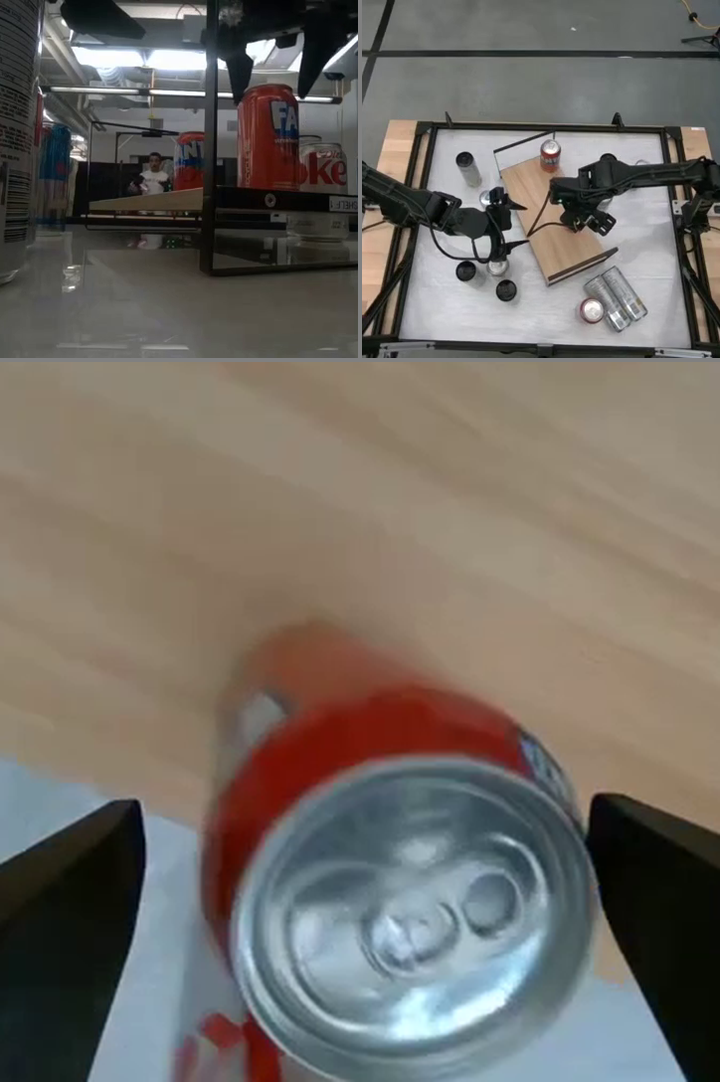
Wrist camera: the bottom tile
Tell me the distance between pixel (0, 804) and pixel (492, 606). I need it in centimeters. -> Around 19.2 cm
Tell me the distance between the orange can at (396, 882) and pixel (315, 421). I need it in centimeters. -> Around 14.5 cm
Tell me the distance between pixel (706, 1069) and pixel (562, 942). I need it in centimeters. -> Around 2.8 cm
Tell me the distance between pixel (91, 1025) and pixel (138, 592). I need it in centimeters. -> Around 14.1 cm
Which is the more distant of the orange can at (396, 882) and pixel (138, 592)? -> Pixel (138, 592)
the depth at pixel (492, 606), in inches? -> Around 8.6 in
